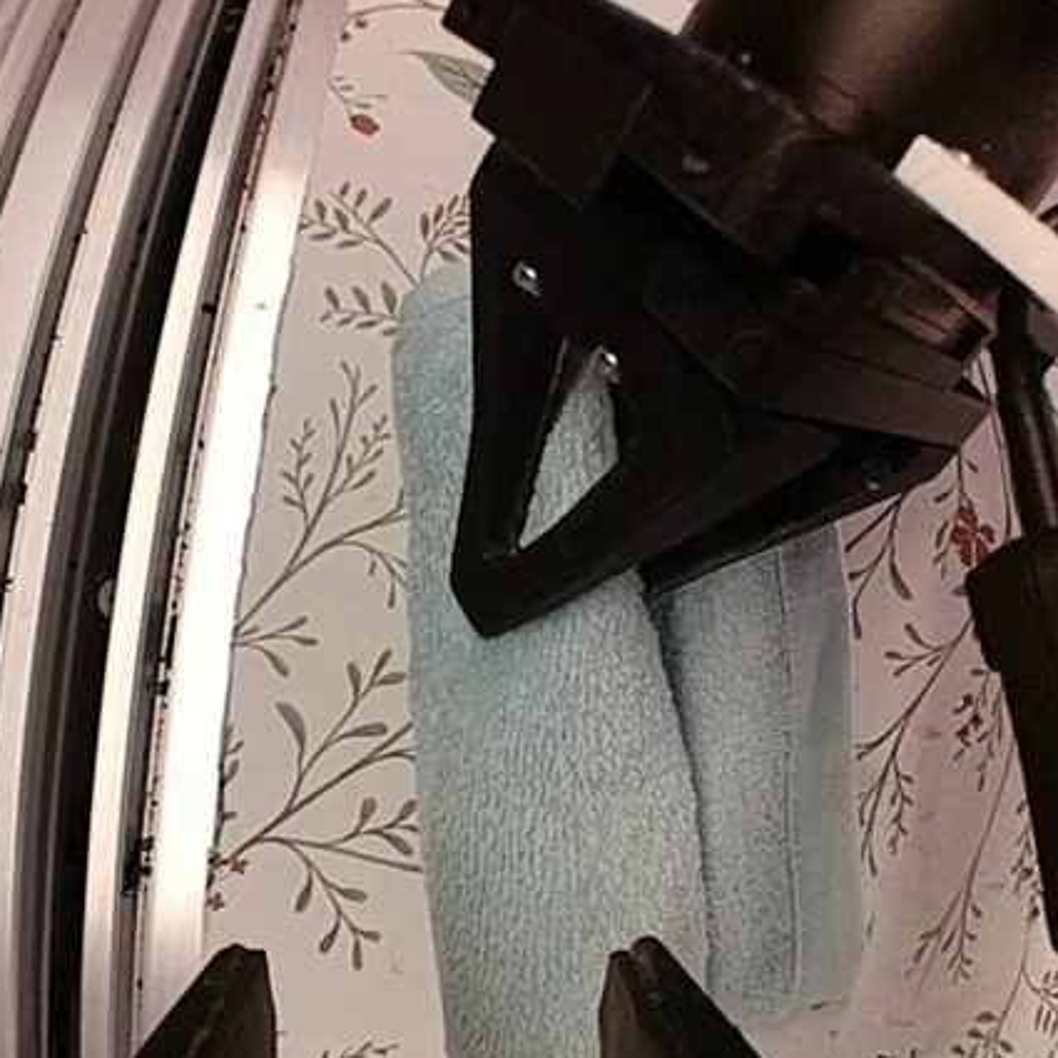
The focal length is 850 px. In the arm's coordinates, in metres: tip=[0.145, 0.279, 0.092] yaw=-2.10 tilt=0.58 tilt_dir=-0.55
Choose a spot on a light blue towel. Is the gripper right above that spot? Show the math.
Light blue towel: pixel (568, 807)
Going straight down, the gripper lands at: (433, 889)
Offset right in the picture: about 0.022 m
Offset up in the picture: about 0.015 m
Picture right, in the arm's axes = (cos(yaw), sin(yaw)) = (cos(-2.10), sin(-2.10)) = (-0.505, -0.863)
Picture up, in the arm's axes = (-sin(yaw), cos(yaw)) = (0.863, -0.505)
Move = offset right * picture right + offset up * picture up = 0.022 * (-0.505, -0.863) + 0.015 * (0.863, -0.505) = (0.002, -0.027) m
Goal = tip + move = (0.145, 0.279) + (0.002, -0.027) = (0.147, 0.252) m
Distance to move = sqrt(0.002^2 + (-0.027)^2) = 0.027 m
Lined up (within 0.02 m)? 0.027 >= 0.02, so no
